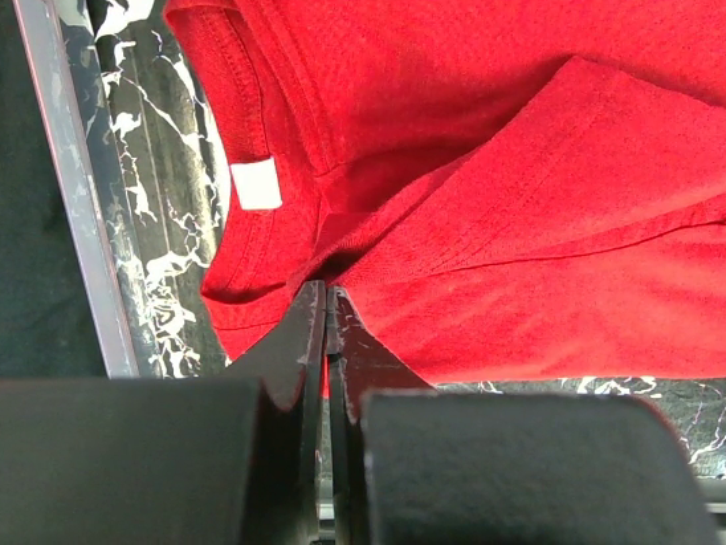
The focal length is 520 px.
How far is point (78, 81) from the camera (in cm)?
24.5
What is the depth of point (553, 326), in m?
0.283
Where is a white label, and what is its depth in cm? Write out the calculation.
Position in the image: (257, 183)
Edges: (252, 163), (261, 210)
Size in pixels = √((261 − 252)² + (210 − 163)²) = 48 px
Actual size ≈ 2.4 cm
Depth = focal length × actual size ÷ size in pixels = 520 × 2.4 ÷ 48 = 26.0 cm
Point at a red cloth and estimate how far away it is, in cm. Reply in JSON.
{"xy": [501, 108], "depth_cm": 24.0}
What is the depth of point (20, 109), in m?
0.226
